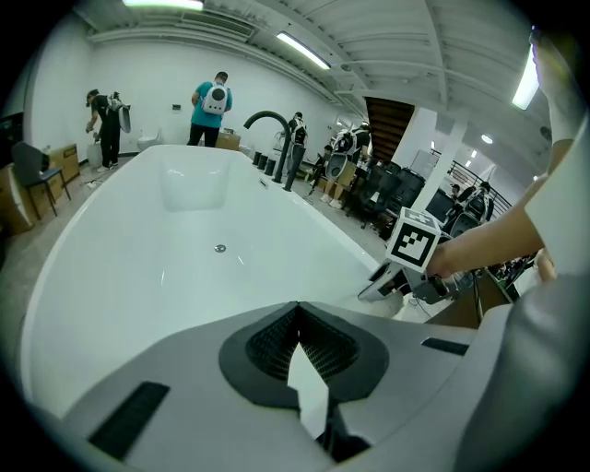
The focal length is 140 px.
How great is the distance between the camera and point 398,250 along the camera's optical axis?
179 millimetres

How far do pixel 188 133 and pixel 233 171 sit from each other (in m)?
2.54

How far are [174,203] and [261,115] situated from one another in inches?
35.43

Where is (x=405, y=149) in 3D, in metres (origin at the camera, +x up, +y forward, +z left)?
(1.813, 2.197, -2.282)

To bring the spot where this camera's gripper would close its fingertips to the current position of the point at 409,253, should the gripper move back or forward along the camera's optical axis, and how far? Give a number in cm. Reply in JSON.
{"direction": "forward", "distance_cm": 5.9}

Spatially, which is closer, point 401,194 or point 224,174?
point 224,174

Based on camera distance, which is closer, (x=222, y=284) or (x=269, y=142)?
(x=222, y=284)

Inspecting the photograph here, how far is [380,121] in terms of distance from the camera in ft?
9.12

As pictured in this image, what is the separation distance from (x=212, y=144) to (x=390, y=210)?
3479 millimetres

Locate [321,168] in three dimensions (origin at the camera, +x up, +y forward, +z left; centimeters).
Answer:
(163.0, 311.4, -60.4)

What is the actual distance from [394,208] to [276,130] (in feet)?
10.98

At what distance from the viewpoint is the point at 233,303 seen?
1.801ft

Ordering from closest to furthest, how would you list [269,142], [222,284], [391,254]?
[391,254] < [222,284] < [269,142]

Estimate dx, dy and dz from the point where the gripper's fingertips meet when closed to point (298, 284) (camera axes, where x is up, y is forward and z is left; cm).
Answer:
(-12.0, 37.6, 0.0)

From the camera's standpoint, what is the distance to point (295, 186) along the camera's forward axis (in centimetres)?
269.2

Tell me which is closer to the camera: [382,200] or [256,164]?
[256,164]

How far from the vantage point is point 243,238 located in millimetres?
802

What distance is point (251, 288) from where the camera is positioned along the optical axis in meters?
0.64

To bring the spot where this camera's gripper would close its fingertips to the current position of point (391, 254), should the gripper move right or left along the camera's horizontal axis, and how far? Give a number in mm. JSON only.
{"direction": "right", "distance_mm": 136}

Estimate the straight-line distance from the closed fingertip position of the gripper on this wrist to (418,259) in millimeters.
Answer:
177

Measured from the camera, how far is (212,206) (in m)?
1.01

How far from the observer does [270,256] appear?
0.61m

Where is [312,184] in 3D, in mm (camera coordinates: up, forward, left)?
(1211, 3150, -399)

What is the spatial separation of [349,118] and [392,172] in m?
3.89

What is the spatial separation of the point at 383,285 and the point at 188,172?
1274mm

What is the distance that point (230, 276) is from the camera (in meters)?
0.65

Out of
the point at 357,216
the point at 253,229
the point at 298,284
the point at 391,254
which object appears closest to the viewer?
the point at 391,254
